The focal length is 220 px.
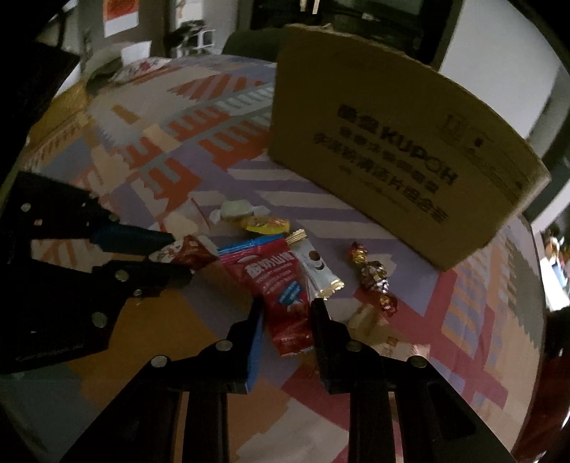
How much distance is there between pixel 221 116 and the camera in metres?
0.28

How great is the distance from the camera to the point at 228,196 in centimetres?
19.9

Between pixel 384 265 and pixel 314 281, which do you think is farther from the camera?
pixel 384 265

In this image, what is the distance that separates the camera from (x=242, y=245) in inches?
4.73

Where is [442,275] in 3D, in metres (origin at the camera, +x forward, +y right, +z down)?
(0.184, 0.158, 0.031)

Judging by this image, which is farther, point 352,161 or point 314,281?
point 352,161

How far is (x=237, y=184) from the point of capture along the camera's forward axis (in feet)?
0.69

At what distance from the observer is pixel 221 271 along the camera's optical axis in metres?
0.16

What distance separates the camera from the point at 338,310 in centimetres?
15.5

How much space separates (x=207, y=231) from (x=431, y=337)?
214mm

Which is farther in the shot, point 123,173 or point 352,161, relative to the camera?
point 123,173

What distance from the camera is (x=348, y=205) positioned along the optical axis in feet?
0.69

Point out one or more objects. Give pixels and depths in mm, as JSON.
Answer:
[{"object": "long red snack pouch", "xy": [285, 298], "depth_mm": 108}]

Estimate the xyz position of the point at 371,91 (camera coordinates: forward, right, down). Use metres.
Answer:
(0.116, 0.057, -0.105)

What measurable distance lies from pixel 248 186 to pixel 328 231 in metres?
0.09

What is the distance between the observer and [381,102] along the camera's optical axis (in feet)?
0.39

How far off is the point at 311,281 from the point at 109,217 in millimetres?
138

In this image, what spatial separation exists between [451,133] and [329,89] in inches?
3.67
